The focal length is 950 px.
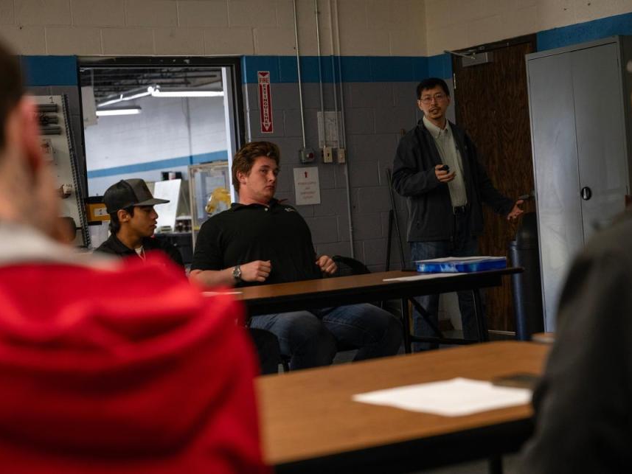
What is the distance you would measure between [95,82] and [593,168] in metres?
9.67

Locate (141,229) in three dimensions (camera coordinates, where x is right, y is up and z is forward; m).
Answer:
(-0.76, 0.03, 4.16)

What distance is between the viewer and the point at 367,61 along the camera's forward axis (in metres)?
7.19

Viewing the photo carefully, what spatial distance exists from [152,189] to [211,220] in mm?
10145

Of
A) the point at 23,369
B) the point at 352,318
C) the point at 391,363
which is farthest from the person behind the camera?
the point at 352,318

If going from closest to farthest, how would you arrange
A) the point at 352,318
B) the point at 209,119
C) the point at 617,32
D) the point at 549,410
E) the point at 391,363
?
the point at 549,410
the point at 391,363
the point at 352,318
the point at 617,32
the point at 209,119

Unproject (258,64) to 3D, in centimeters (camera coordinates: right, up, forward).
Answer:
(-41, 123, 680)

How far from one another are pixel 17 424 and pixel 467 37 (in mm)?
6573

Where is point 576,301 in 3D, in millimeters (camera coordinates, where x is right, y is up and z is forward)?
(284, -71, 1032)

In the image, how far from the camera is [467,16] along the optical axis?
7.01 meters

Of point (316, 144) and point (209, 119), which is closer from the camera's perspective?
point (316, 144)

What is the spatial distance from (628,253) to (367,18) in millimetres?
6424

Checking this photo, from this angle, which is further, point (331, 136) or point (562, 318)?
point (331, 136)

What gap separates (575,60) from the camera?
580 centimetres

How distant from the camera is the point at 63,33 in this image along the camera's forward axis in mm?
6230

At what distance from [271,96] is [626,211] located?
592 centimetres

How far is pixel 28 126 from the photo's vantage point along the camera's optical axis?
0.86 meters

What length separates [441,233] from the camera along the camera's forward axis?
5303 millimetres

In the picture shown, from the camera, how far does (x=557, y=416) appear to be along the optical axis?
1005mm

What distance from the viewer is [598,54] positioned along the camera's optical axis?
568 centimetres

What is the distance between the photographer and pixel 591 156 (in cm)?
575

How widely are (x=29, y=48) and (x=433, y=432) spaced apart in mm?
5403

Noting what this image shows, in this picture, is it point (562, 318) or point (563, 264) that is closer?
point (562, 318)
